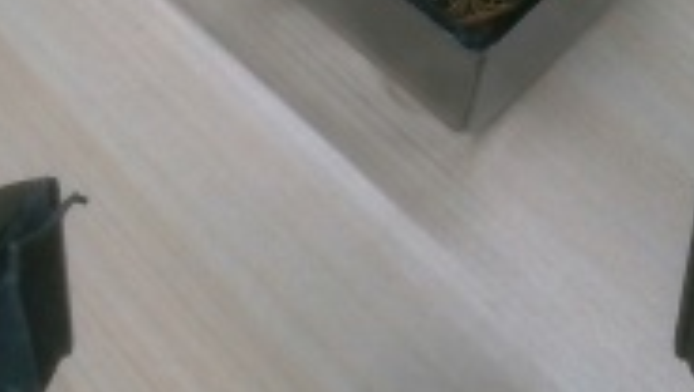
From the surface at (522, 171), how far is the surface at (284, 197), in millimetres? Roughly 49 millimetres in a straight line.
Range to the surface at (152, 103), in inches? It's 6.9 inches away.
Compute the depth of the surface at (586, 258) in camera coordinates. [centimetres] Estimated at 16.3 centimetres.
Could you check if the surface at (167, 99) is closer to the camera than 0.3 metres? Yes.
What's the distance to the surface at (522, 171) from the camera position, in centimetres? Depth: 16.9 centimetres.
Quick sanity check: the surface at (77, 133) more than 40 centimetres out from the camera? No.
